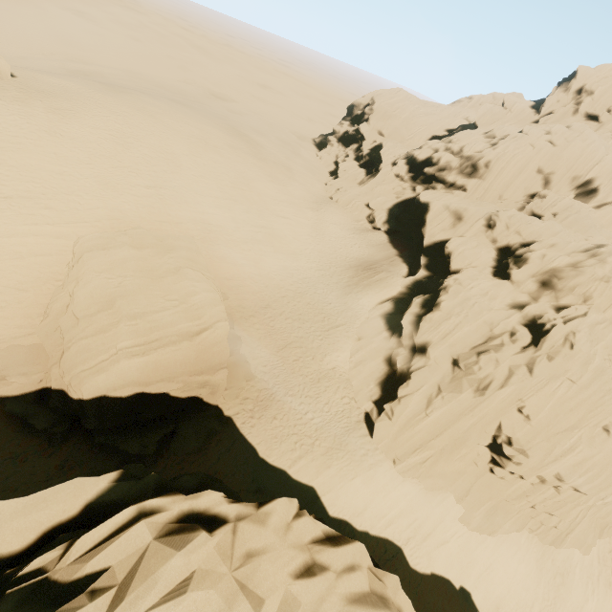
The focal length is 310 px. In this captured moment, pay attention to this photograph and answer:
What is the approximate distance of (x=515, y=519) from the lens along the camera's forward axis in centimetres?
1866

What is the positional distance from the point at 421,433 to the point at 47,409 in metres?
19.5

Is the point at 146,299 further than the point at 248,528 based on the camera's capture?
Yes

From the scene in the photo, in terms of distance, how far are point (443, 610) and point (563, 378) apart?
13921mm

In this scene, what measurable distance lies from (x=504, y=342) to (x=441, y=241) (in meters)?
15.1

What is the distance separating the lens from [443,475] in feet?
60.6

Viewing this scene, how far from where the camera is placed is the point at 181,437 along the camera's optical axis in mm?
16016

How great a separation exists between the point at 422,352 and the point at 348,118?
197 feet

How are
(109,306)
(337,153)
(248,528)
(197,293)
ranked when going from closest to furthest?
1. (248,528)
2. (109,306)
3. (197,293)
4. (337,153)

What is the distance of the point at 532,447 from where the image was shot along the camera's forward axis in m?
17.1

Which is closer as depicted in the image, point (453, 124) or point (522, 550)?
point (522, 550)

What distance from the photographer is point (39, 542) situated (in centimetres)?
593

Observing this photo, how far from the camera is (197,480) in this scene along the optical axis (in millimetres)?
7660

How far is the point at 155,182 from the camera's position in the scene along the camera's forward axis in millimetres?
25438

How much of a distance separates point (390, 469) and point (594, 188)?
39.0m

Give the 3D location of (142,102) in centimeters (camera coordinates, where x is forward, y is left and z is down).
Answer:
(3491, 1860, -2318)

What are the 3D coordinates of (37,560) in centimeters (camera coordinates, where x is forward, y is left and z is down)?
(527, 462, 439)

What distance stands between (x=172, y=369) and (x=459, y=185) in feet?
129

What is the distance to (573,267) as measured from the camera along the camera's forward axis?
75.6 ft

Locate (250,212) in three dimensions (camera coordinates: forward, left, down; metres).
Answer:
(30.47, 5.57, -9.28)

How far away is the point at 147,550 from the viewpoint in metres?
4.93

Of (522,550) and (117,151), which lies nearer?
(522,550)

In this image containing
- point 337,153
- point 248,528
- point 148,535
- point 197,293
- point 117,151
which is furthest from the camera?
point 337,153
